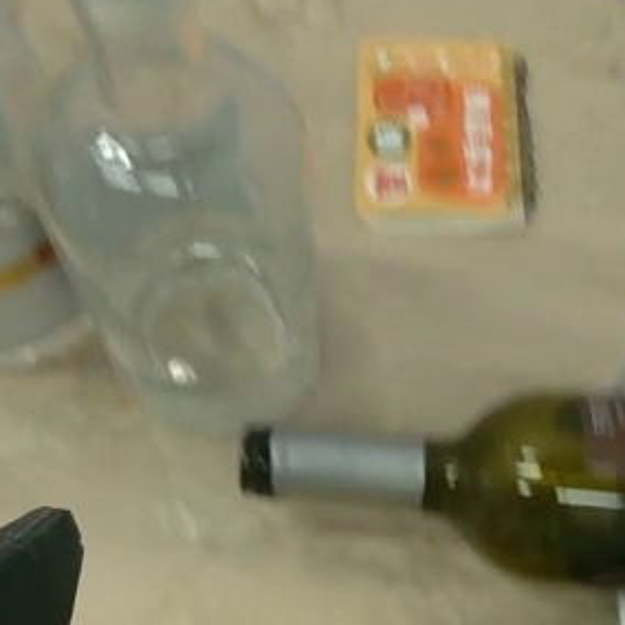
[request] Moving the small orange spiral notebook located at (445, 139) away from the photo's centre by pushing: which side is the pusher on, left or right?
[reply] left
[request] For the small orange spiral notebook located at (445, 139) to be kept by the crop, which half of the frame should be trimmed off, right or left?
[reply] left
[request] Scanning sideways across the image, starting from which edge, left or right, would the wine bottle located at (542, 478) turn up sooner?
[reply] right
[request] Would you need to add to the wine bottle located at (542, 478)'s x-coordinate to reach the centre's x?
[reply] no
